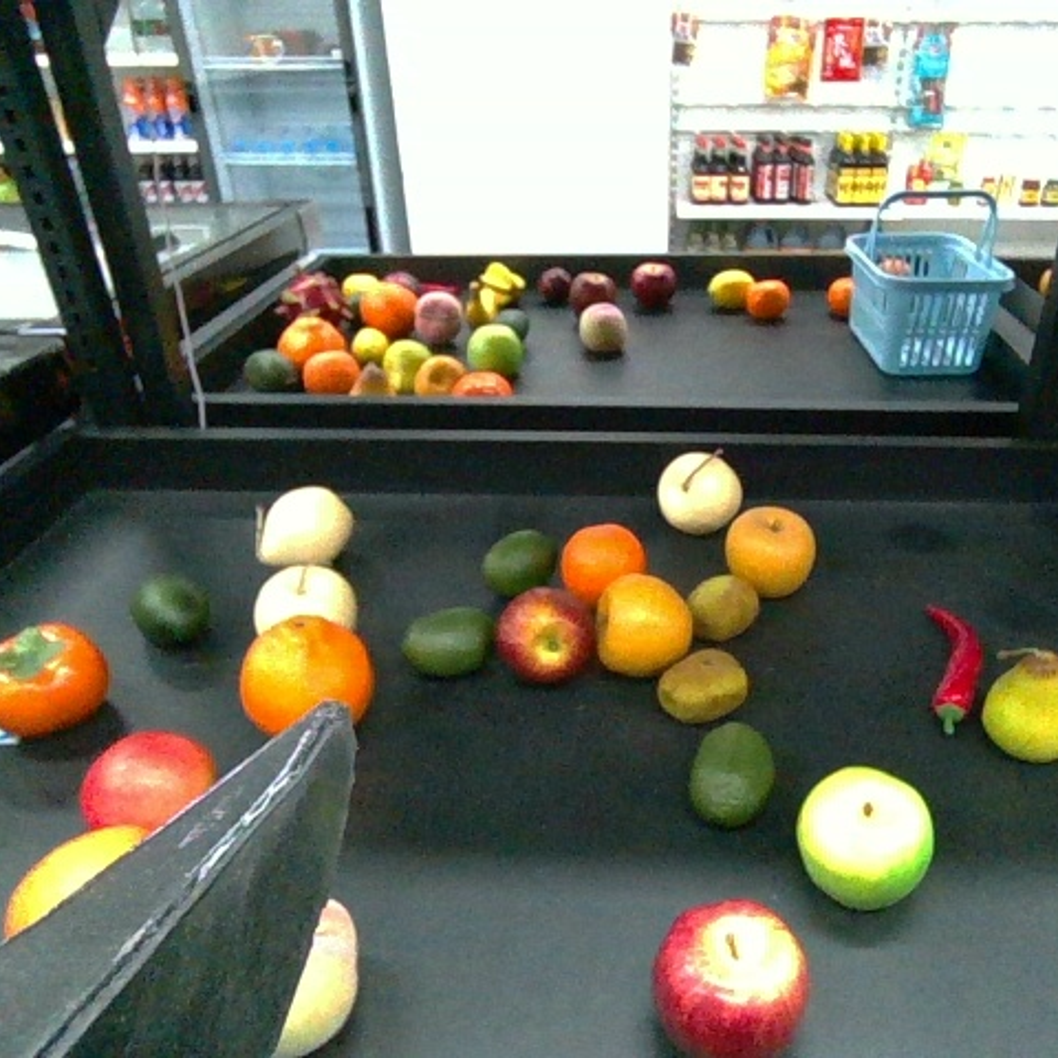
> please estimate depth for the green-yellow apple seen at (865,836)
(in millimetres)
Approximately 526 millimetres.
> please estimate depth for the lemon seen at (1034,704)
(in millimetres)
Approximately 630 millimetres.
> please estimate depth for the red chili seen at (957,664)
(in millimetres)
Approximately 717 millimetres.
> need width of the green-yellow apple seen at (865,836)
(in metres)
It's about 0.081 metres across.
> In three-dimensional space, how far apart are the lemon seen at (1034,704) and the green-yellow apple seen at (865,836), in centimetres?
Best guess: 19.2 centimetres.
